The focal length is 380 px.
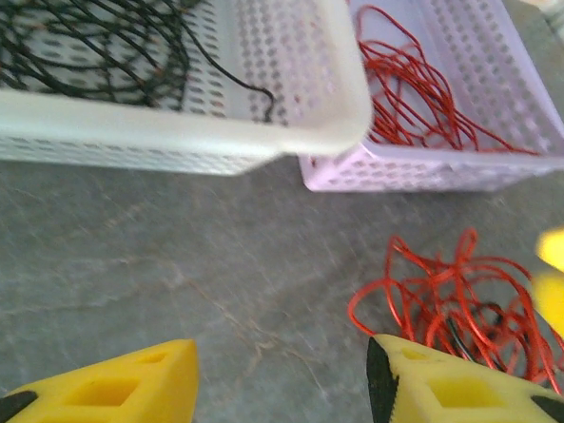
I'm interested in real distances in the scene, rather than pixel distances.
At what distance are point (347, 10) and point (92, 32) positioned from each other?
0.562 ft

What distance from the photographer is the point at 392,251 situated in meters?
0.312

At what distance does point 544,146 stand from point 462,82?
0.121 m

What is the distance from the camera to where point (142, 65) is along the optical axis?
0.868 feet

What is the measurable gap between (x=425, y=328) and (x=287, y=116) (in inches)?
7.62

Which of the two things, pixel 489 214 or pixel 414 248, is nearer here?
pixel 414 248

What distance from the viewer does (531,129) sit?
1.204 ft

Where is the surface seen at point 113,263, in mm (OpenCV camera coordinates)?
(-99, 31, 216)

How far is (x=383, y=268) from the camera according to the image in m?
0.301

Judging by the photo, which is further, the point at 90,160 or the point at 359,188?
the point at 359,188

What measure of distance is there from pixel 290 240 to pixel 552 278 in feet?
0.519

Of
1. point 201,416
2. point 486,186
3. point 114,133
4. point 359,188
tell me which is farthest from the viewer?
point 486,186

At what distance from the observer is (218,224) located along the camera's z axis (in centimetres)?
25.4

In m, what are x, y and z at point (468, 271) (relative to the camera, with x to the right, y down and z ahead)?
(0.169, 0.055, 0.340)

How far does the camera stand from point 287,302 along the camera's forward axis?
0.833 ft

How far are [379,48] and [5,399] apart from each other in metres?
0.432

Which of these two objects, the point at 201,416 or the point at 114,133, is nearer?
the point at 114,133

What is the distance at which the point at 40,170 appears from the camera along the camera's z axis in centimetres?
21.8

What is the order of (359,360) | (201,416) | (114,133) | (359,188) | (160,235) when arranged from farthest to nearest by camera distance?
(359,188)
(359,360)
(160,235)
(201,416)
(114,133)

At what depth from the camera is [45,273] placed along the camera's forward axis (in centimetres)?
19.9

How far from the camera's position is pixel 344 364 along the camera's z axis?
25.5cm

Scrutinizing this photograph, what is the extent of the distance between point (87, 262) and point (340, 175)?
0.173m

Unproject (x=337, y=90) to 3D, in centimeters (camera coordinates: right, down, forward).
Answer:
(3.1, -6.7, 20.9)
